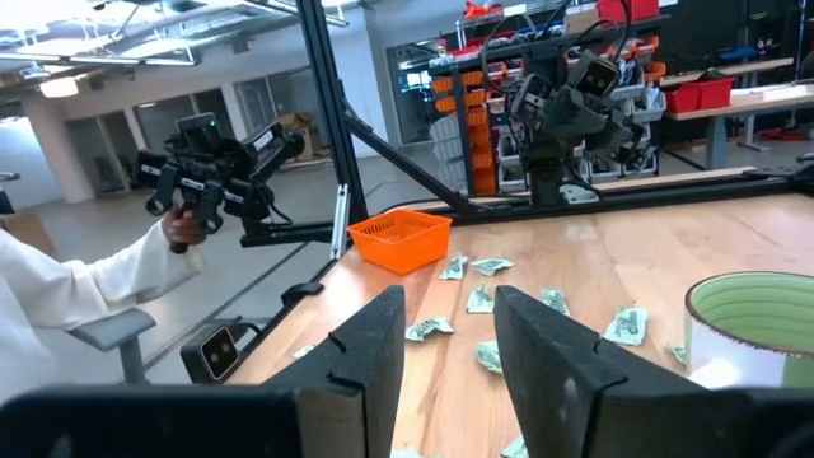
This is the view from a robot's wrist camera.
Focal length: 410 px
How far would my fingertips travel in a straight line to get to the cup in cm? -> Approximately 25.0 centimetres
